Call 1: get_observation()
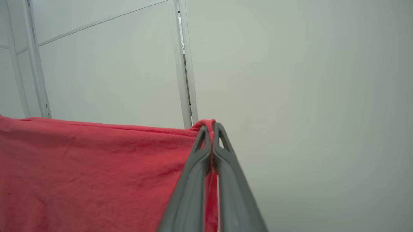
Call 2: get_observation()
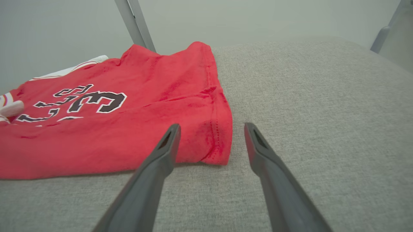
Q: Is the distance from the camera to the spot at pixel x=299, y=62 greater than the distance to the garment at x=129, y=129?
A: yes
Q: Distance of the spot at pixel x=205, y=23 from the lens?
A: About 0.576 m.
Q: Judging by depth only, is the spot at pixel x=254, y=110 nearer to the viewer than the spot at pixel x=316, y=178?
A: no
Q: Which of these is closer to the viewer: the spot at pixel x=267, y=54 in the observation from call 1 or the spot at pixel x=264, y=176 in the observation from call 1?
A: Should be the spot at pixel x=267, y=54 in the observation from call 1.
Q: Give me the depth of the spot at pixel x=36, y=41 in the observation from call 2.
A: Somewhere near 0.595 m.
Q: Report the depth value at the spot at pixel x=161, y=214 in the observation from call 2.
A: Roughly 0.120 m from the viewpoint.
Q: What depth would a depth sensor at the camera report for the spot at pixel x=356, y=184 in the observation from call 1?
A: 0.622 m.
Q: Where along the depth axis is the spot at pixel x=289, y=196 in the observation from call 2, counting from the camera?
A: It's roughly 0.061 m from the lens.
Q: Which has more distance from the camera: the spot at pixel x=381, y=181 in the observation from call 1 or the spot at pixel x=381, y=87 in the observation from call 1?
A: The spot at pixel x=381, y=181 in the observation from call 1 is the more distant one.
